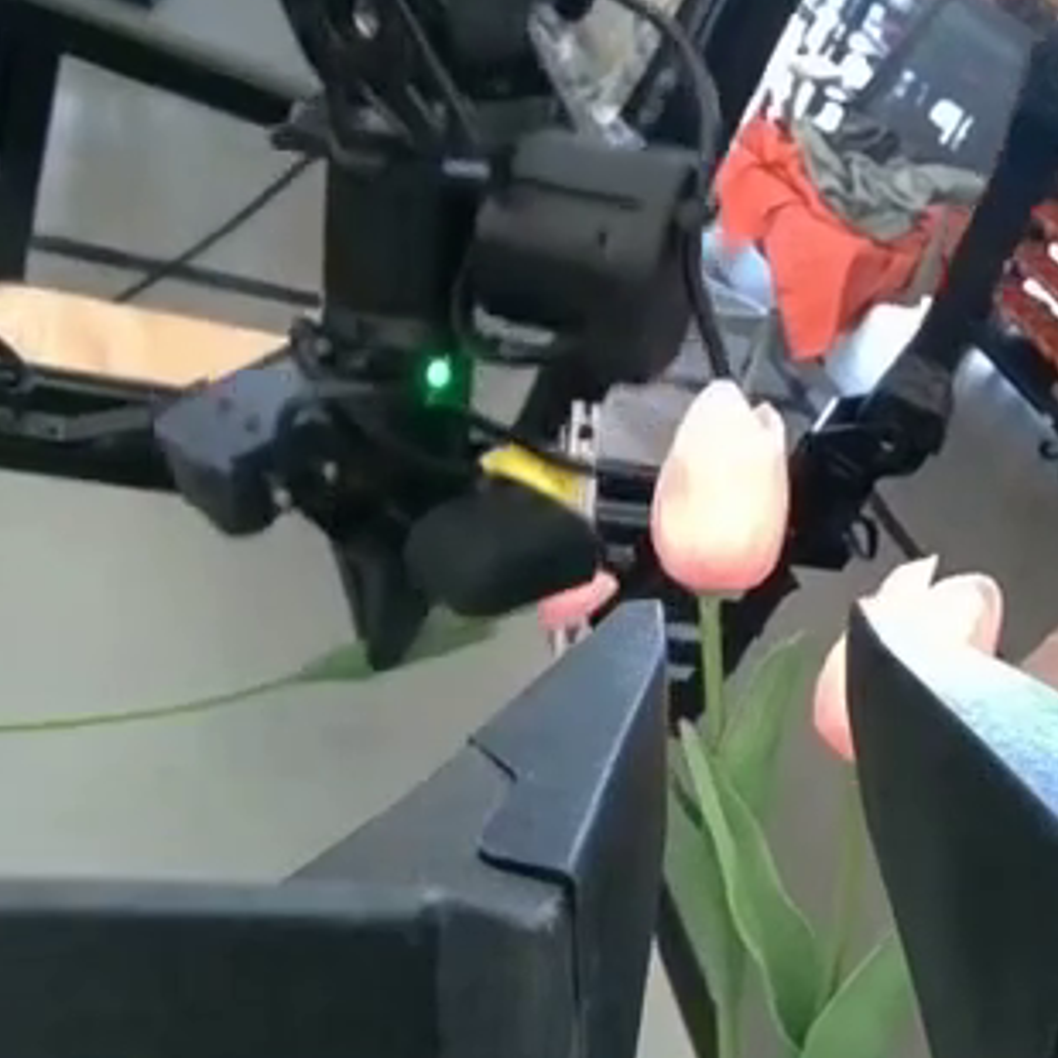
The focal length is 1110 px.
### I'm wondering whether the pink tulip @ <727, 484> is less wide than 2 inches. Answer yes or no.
yes

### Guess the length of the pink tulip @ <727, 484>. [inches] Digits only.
2.0

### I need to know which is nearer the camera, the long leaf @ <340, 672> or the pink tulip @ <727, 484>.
pink tulip

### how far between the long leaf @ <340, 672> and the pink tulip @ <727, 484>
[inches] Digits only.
13.3

